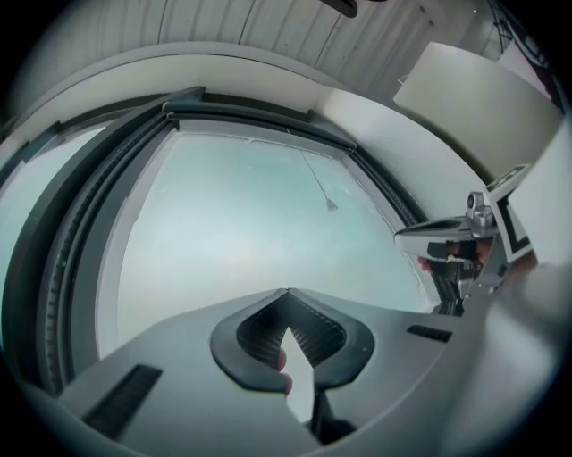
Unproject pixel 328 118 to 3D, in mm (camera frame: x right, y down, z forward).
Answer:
(312, -810, 823)

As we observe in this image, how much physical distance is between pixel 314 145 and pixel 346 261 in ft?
1.727

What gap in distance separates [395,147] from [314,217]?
0.547 m

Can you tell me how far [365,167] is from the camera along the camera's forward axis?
0.530 m

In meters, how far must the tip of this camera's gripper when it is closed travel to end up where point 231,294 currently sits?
0.113

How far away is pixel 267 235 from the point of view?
0.247 m

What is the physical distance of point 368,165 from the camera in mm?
522

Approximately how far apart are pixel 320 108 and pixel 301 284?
4.244ft

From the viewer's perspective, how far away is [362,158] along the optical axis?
1.821ft

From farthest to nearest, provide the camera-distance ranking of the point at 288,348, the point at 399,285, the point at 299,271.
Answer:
1. the point at 399,285
2. the point at 299,271
3. the point at 288,348

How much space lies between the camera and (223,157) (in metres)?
0.341

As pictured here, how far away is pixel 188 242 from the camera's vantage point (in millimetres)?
187

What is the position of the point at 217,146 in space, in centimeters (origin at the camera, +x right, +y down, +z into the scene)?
(-21.8, -25.4, 36.5)

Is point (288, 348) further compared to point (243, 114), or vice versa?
point (243, 114)

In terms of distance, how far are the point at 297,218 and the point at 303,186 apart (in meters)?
0.133

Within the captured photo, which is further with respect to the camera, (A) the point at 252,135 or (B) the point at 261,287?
(A) the point at 252,135

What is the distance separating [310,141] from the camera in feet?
1.717

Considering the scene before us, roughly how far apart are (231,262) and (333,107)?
1.154 metres

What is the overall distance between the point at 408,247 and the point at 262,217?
0.243 m

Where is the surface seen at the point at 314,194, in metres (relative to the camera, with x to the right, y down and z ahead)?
(0.079, -0.093, 0.378)

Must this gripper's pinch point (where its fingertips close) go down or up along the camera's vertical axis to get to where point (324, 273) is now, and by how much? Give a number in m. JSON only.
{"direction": "down", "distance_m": 0.035}

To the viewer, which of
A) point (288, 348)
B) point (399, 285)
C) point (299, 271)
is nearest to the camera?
point (288, 348)

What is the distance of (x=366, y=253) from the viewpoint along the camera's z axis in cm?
31.0

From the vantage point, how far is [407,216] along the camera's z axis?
14.99 inches

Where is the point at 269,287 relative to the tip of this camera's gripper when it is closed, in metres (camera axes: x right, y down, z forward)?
(-0.034, 0.040, 0.083)

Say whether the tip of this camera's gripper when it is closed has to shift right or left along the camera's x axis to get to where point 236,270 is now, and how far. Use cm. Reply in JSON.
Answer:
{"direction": "left", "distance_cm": 8.4}
